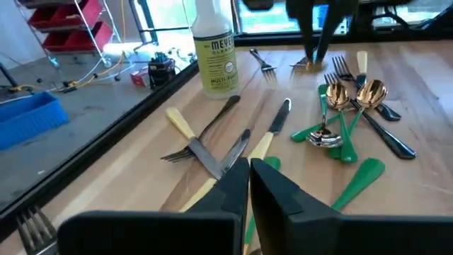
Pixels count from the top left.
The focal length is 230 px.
how far is the hand from the cream-handled knife seen at 272,127 at the finger tips
Use a full sentence.
Answer: Right now, the cream-handled knife seen at 272,127 is 9.2 inches from the gripper tips.
